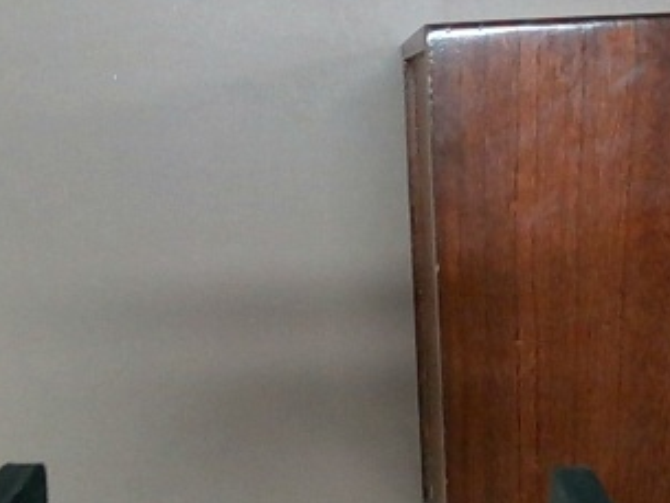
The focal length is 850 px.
Input: Who's farther from the camera here, point (447, 392) or point (403, 291)? Format: JSON
Output: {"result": "point (403, 291)"}
Input: What is the distance between point (403, 291) and point (447, 392), measured point to point? Report lengths in cm. Format: JSON
Output: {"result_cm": 20.8}
Input: Range to point (99, 231)? Report lengths in cm. Format: JSON
Output: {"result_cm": 61.7}
Input: I'm wondering how far point (174, 293) is from point (179, 179). Report lengths in cm. Format: JSON
Output: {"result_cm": 8.3}
Input: Guess how far point (405, 378) is from the lens. Report lengths in cm. Format: JSON
Output: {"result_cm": 63.4}
